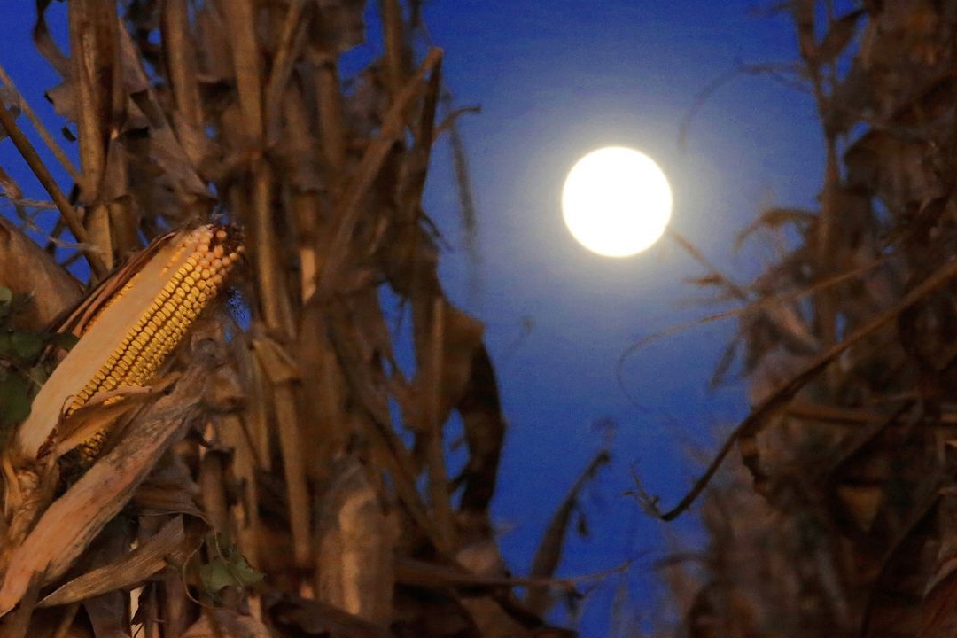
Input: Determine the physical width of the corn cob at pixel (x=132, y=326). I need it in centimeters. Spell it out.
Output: Six centimetres
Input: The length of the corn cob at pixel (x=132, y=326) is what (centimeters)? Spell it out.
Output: Eighteen centimetres
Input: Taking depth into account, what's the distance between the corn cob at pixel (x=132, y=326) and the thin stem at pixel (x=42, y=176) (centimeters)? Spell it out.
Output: Eighteen centimetres
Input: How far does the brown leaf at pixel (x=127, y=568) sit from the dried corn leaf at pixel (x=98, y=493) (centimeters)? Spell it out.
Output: Five centimetres
